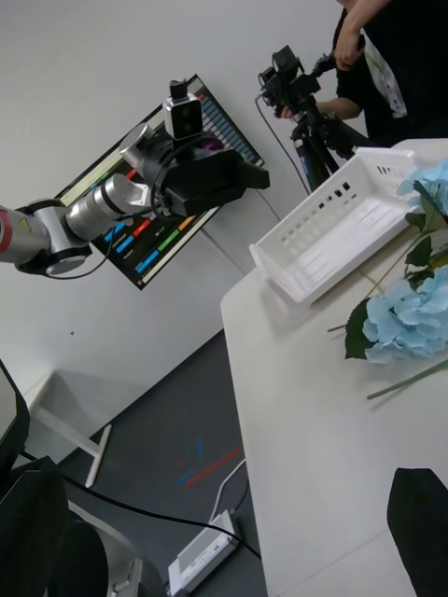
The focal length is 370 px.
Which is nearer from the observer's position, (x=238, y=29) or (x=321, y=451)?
(x=321, y=451)

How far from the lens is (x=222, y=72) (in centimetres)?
219.3

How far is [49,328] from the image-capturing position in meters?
2.713

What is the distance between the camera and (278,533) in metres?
0.463

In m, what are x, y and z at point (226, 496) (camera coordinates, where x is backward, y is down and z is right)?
(-1.622, 0.877, 0.031)

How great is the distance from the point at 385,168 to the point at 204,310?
2101 millimetres

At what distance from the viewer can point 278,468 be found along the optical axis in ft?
1.761

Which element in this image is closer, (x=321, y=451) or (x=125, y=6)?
(x=321, y=451)

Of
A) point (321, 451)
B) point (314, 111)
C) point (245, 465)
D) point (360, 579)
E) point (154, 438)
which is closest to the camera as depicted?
point (360, 579)

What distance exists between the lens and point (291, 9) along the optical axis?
2.112m

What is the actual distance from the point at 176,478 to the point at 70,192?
1606 mm

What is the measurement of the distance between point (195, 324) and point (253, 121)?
1478mm

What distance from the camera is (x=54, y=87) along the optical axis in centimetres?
211.8

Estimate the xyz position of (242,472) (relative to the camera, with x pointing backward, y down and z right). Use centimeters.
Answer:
(-165.7, 78.4, 10.4)

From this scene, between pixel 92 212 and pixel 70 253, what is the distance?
3.44 inches

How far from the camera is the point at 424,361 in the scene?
19.07 inches

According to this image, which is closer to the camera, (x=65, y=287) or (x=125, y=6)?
(x=125, y=6)

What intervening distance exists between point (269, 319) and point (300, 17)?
215.3 centimetres

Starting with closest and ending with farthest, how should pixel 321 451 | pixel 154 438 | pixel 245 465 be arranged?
pixel 321 451
pixel 245 465
pixel 154 438

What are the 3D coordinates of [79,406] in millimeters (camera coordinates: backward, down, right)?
(-3023, 882, -1154)

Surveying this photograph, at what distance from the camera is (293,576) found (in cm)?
41.2

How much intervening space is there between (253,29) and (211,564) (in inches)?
106.62

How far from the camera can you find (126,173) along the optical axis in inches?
76.80
